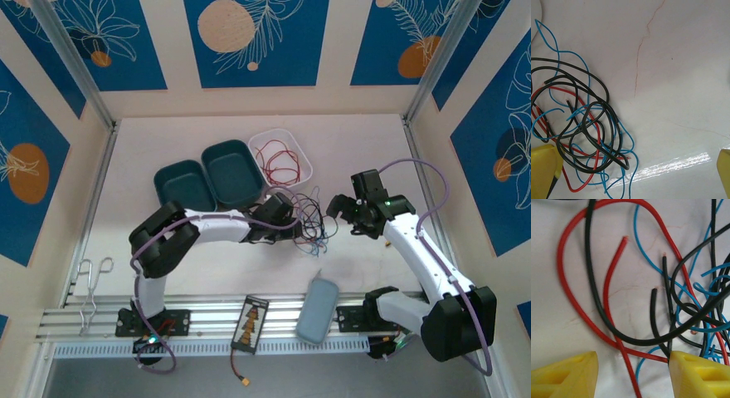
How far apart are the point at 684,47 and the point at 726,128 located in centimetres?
10.3

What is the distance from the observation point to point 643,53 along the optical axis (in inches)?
7.80

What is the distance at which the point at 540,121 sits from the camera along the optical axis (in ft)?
0.833

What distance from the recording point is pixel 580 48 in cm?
22.1

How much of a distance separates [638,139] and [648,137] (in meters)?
0.014

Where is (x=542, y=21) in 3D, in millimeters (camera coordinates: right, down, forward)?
(-125, -112, 233)

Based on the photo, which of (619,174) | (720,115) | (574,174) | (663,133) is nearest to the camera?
(720,115)

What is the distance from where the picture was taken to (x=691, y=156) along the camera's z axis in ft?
0.640

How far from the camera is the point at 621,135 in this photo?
0.217m

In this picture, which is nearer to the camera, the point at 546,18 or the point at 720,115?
the point at 720,115

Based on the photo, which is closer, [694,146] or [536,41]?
[694,146]

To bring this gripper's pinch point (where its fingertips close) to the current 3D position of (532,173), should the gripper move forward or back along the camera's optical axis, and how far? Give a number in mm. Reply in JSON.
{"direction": "back", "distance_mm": 18}

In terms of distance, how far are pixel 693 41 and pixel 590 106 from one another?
142mm

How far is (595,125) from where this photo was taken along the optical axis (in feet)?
0.729

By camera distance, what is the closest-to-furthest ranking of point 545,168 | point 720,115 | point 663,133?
point 545,168
point 720,115
point 663,133

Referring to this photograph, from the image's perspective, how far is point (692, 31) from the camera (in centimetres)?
18.0

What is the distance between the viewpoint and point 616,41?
0.677 ft

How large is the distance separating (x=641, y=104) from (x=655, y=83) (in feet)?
0.106

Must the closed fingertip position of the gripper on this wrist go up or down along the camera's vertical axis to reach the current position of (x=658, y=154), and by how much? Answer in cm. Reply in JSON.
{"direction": "down", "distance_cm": 3.7}

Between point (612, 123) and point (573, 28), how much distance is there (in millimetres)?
139

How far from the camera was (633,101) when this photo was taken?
209mm

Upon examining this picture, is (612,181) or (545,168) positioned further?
(612,181)

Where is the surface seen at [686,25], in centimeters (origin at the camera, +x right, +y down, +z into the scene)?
(6.3, -8.3, 18.1)

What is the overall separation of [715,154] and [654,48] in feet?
0.472

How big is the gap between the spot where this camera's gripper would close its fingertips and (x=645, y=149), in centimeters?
12.3

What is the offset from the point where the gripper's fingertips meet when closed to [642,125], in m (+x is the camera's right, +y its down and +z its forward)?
(0.012, 0.000, 0.115)

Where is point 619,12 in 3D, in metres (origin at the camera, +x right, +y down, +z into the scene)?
(-0.014, -0.108, 0.201)
